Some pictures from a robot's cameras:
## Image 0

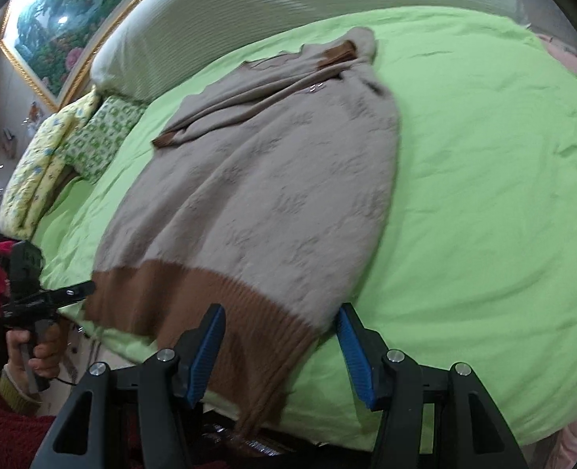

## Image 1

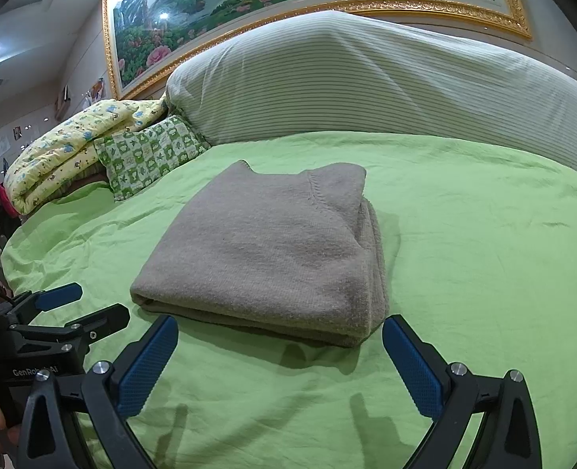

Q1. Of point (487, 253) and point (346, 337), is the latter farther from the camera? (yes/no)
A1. no

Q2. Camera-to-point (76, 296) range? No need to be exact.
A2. 18 cm

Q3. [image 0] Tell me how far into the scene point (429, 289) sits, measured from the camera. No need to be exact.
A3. 11 cm

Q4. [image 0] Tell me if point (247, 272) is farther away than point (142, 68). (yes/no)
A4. no

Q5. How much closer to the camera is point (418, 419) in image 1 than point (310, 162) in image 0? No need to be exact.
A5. 8 cm

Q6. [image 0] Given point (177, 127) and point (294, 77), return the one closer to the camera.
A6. point (294, 77)

